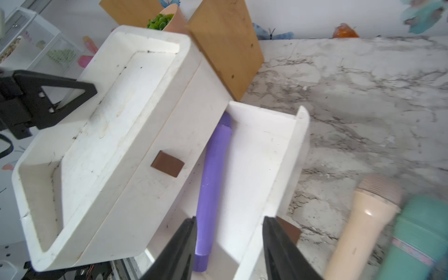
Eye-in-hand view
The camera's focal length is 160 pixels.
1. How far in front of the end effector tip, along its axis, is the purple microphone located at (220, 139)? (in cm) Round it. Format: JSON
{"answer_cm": 18}
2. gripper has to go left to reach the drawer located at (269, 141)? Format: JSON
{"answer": false}
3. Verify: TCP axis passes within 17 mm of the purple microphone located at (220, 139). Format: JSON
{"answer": false}
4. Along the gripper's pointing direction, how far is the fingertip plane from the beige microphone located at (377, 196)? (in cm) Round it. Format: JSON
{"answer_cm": 9}
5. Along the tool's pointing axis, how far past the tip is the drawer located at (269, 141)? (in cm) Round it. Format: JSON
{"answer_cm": 18}
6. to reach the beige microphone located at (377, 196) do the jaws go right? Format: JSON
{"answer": true}
